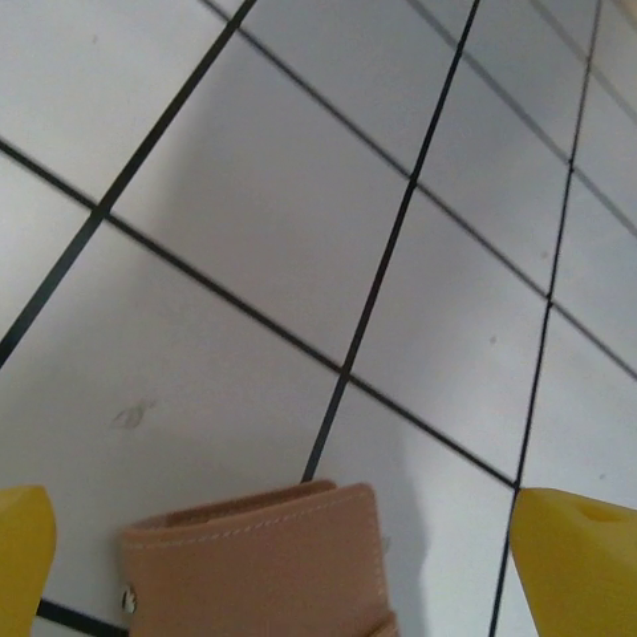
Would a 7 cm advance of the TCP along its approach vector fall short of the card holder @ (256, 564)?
no
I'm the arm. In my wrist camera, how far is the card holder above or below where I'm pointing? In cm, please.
5.2 cm down
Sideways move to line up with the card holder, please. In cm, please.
0.6 cm left
